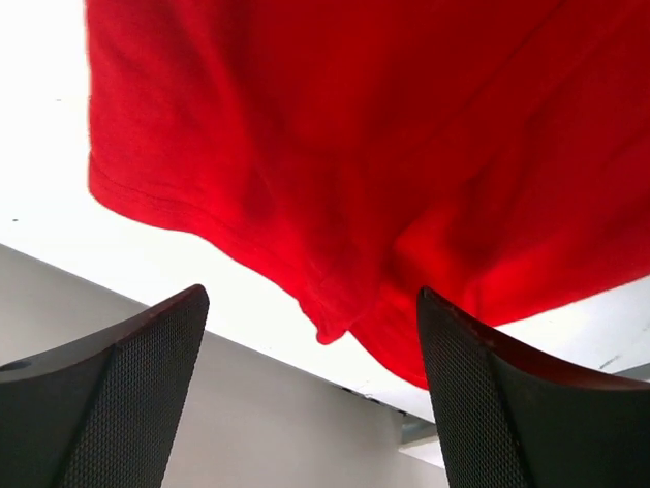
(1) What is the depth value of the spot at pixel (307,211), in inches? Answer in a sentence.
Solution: The camera is separated from the spot at pixel (307,211) by 6 inches.
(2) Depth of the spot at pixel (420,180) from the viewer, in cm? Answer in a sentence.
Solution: Seen from the camera, the spot at pixel (420,180) lies at a depth of 13 centimeters.
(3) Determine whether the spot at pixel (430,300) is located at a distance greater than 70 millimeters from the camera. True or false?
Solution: True
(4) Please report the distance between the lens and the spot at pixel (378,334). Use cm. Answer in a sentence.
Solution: Along the camera's viewing axis, the spot at pixel (378,334) is 18 centimeters out.
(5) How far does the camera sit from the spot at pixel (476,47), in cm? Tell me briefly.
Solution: The depth of the spot at pixel (476,47) is 10 centimeters.
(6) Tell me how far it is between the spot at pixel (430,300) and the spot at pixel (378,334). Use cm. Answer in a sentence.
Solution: The segment joining the spot at pixel (430,300) and the spot at pixel (378,334) has a length of 5 centimeters.
